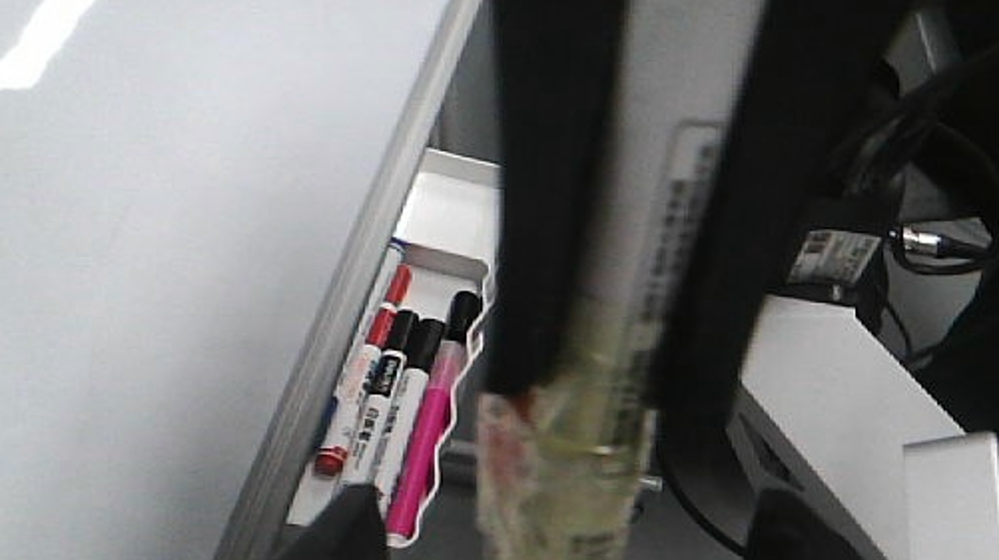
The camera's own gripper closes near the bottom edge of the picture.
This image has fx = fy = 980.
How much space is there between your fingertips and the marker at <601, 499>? 11 mm.
